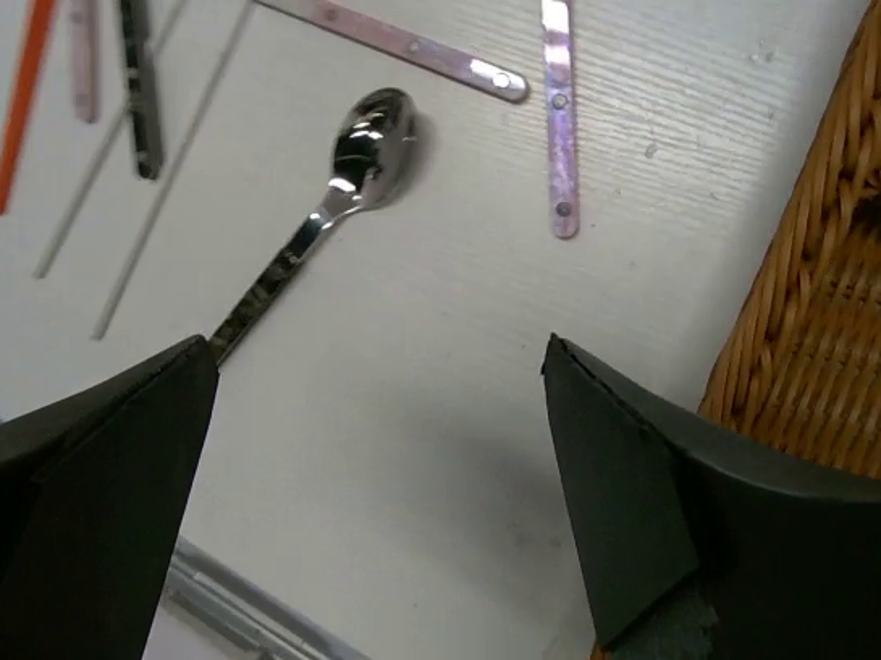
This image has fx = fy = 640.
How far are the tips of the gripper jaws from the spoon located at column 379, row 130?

about 149 millimetres

